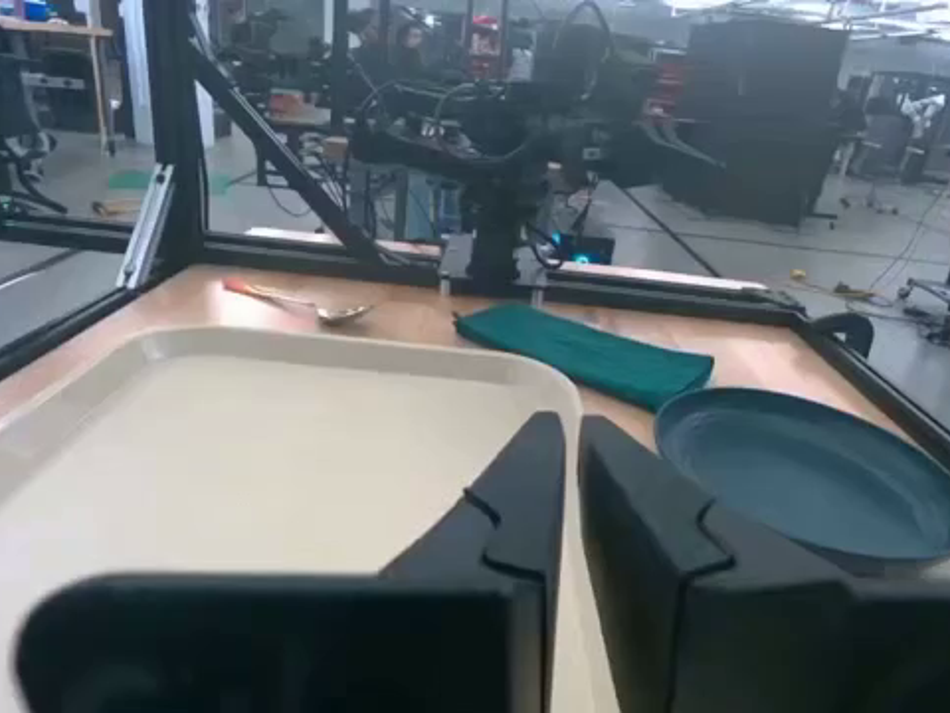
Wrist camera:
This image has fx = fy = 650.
Compared with panning right, does panning the camera left carry less or more chance of the tray @ (x=151, y=474) blocking the middle of the view?
More.

For someone behind the camera facing the same way, is the tray @ (x=151, y=474) on their left-hand side?
Yes.

